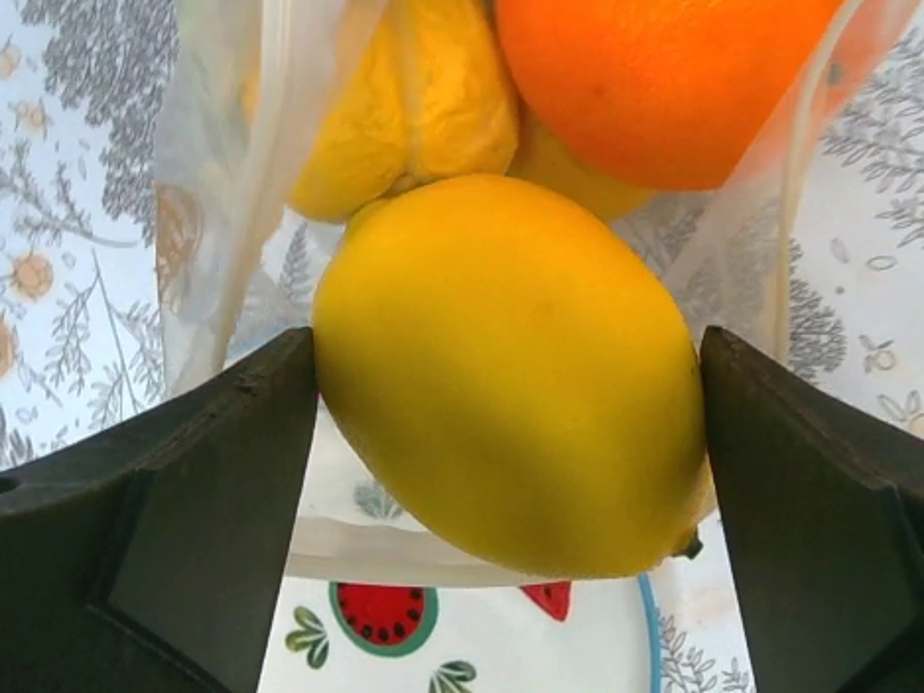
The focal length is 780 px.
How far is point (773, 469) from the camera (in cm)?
10.6
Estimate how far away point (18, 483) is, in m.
0.08
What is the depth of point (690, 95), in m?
0.15
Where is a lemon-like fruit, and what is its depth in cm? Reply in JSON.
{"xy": [507, 359], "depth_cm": 12.3}
